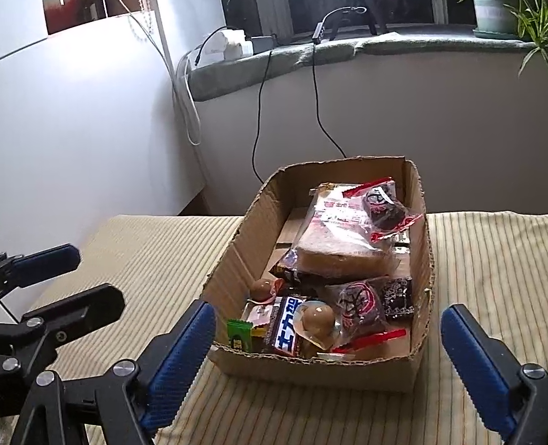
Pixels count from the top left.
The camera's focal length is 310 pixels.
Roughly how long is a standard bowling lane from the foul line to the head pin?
It is about 18.3 metres, or 60 feet, long.
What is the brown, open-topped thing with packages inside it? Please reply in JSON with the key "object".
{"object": "cardboard box"}
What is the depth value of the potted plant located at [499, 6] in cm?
36.6
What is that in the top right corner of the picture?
It is a green plant in a pale pot, standing on the windowsill.
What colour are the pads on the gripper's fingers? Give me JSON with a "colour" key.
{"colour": "blue"}
